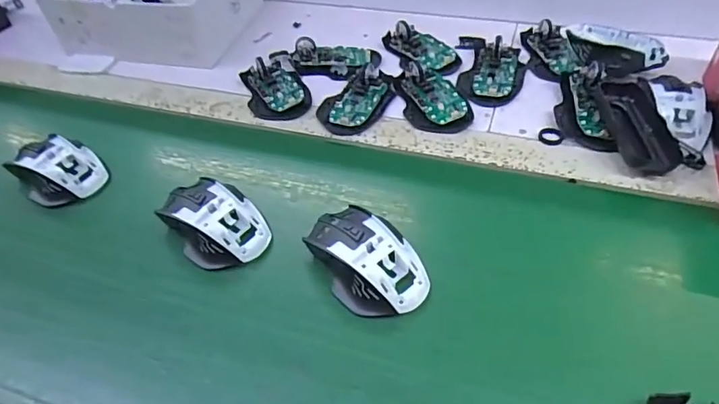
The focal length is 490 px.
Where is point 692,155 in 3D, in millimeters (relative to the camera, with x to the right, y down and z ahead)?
(319, -45, 471)

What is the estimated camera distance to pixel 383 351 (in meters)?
0.368

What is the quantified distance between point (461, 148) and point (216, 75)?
0.342 metres

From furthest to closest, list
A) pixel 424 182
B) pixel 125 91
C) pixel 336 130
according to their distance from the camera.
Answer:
pixel 125 91
pixel 336 130
pixel 424 182

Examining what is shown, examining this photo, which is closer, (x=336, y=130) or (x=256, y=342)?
(x=256, y=342)

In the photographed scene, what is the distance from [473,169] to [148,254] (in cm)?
32.1

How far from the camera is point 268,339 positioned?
0.390 meters

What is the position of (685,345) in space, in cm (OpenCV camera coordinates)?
(28.3, 12.4, 42.6)

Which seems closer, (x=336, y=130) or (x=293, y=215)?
(x=293, y=215)

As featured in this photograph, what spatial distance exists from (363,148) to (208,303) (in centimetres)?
22.6

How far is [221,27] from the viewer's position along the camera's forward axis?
671 millimetres

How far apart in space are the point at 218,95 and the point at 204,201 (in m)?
0.220

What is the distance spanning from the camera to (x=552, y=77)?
1.944 ft

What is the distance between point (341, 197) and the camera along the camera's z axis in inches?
18.92

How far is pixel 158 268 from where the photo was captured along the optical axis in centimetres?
43.5

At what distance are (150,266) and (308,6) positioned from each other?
1.640 ft

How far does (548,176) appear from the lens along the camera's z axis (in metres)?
0.481

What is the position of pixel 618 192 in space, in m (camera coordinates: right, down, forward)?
(0.241, -0.009, 0.457)

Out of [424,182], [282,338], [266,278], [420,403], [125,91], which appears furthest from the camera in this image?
[125,91]

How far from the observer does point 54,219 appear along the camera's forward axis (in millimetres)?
497

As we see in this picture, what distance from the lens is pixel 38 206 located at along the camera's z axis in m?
0.512

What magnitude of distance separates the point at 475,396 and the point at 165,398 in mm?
227
